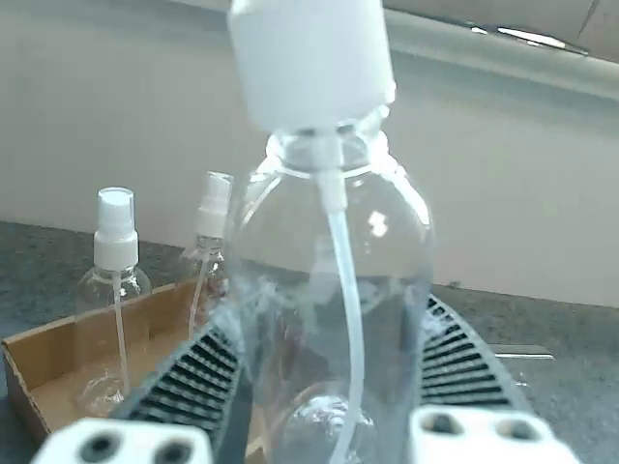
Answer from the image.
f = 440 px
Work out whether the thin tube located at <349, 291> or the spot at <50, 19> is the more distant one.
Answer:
the spot at <50, 19>
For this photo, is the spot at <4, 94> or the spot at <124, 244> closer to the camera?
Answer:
the spot at <124, 244>
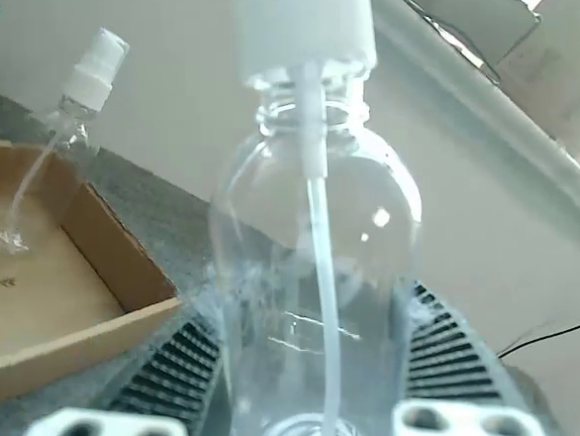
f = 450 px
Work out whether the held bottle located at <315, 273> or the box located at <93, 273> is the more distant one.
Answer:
the box
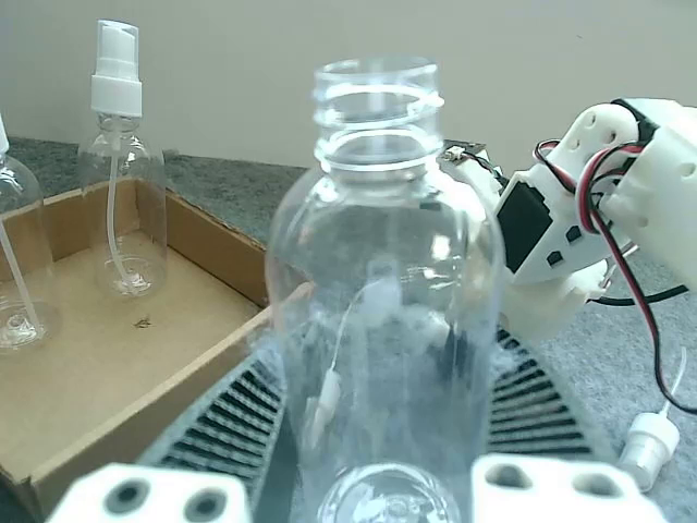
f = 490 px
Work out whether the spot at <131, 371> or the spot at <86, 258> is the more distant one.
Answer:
the spot at <86, 258>
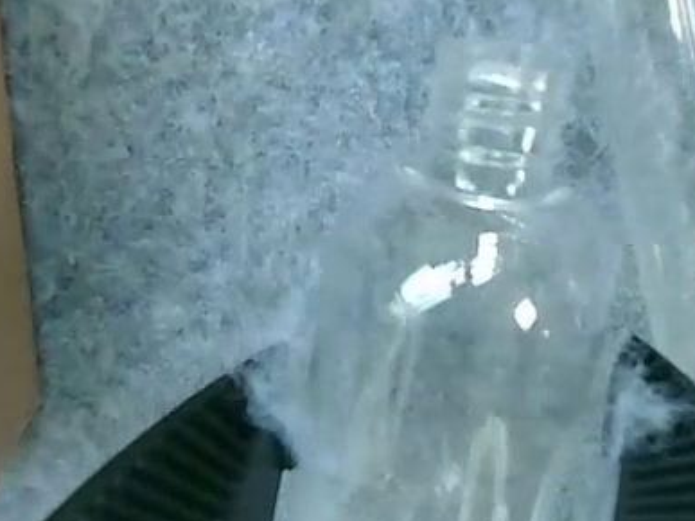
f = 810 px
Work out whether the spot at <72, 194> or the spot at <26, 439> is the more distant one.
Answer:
the spot at <26, 439>
